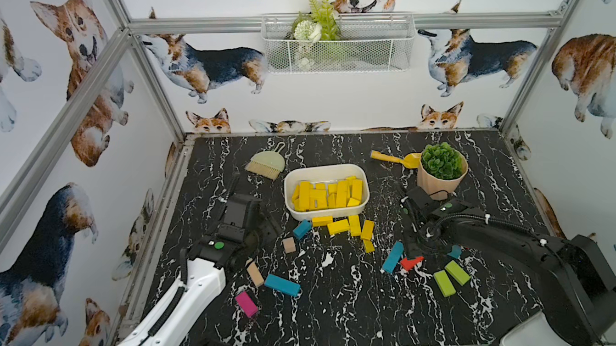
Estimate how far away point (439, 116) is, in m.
1.25
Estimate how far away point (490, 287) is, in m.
0.89
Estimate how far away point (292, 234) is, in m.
0.97
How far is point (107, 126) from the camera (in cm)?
85.6
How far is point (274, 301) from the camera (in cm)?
86.7
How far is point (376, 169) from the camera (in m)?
1.14
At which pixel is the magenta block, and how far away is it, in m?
(243, 299), 0.862 m
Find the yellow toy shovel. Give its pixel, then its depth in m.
(411, 161), 1.158 m
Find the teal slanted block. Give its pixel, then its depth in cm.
(393, 255), 93.8 cm
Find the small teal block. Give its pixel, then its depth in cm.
(303, 228), 97.6 cm
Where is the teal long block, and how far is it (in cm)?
(285, 286), 87.9 cm
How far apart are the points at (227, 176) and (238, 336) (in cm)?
49.8
